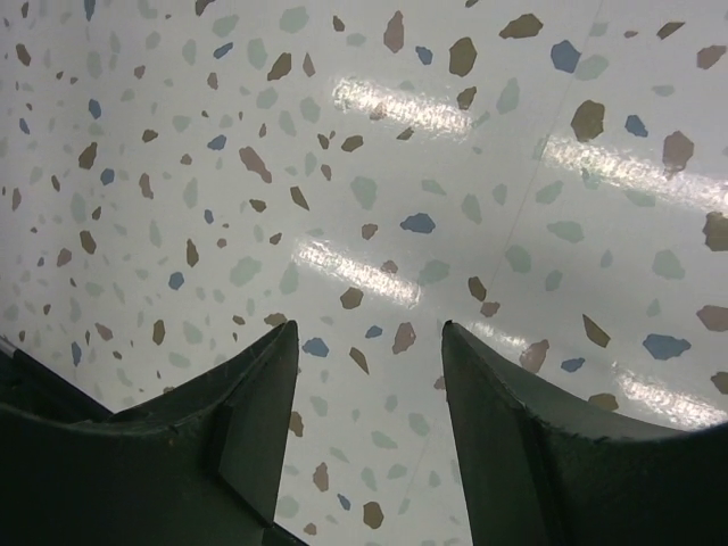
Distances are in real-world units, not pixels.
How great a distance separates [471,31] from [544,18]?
0.04 metres

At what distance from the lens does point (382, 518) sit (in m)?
0.28

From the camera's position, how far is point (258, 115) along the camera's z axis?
280mm

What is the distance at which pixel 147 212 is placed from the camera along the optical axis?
1.072 ft

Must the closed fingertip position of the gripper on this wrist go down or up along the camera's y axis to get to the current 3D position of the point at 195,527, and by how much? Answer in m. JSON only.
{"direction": "down", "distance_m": 0.021}

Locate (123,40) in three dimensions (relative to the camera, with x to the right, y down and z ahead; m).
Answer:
(-0.178, -0.171, 0.316)

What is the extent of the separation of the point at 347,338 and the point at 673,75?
211mm

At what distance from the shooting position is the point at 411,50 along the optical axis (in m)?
0.24

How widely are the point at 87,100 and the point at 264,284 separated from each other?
8.14 inches

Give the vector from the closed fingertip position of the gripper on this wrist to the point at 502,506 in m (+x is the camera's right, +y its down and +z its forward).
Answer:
(0.025, 0.024, -0.067)

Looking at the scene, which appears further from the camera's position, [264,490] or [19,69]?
[19,69]

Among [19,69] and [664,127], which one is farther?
[19,69]

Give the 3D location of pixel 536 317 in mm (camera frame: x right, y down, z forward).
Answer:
(85, 20, 231)

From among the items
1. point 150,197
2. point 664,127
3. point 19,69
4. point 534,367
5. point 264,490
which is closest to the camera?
point 264,490

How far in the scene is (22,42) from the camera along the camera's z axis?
1.169 feet

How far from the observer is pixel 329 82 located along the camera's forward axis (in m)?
0.26

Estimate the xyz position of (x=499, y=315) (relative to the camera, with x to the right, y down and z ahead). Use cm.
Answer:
(6.8, 1.9, 23.8)

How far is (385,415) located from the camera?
272 mm

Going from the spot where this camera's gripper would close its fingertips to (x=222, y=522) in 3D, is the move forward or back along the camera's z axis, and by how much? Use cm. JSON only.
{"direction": "back", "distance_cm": 7.2}

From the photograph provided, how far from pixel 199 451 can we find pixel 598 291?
8.09 inches

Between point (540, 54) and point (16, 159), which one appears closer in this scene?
point (540, 54)

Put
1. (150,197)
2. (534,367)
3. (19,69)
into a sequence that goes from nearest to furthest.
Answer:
(534,367), (150,197), (19,69)

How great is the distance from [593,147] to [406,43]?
111 mm

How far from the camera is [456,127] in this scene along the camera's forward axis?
0.23m

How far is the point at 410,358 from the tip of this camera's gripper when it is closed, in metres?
0.12

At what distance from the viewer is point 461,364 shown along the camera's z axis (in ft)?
0.39

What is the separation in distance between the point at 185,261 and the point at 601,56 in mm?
280
